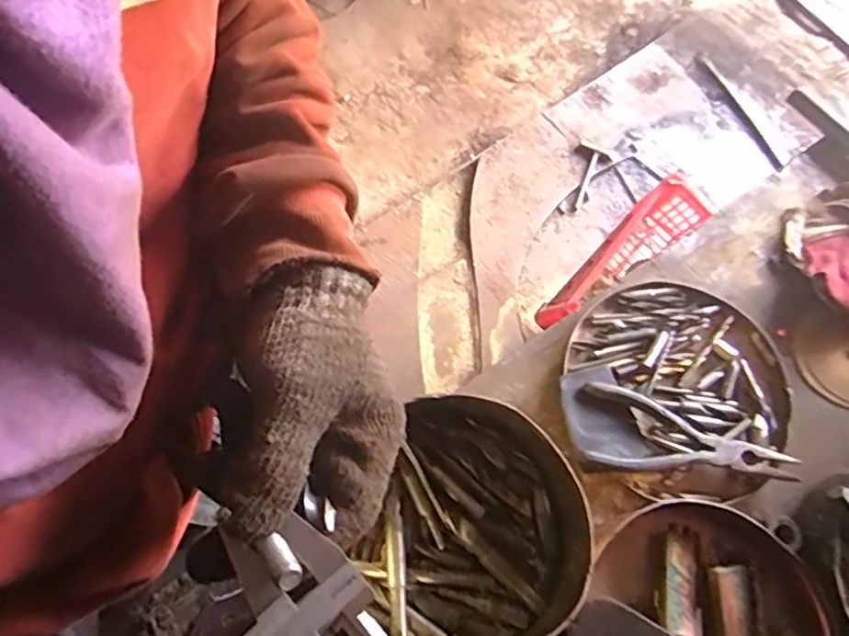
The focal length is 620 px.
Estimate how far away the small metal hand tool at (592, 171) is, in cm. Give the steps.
Opposite edges: (599, 145), (573, 213)
Physical size across the view: about 17.7 cm
Apparent size = sqrt((599 - 573)^2 + (213 - 145)^2) = 73 px
Distance = focal length * physical size / apparent size = 620 * 17.7 / 73 = 150.3 cm
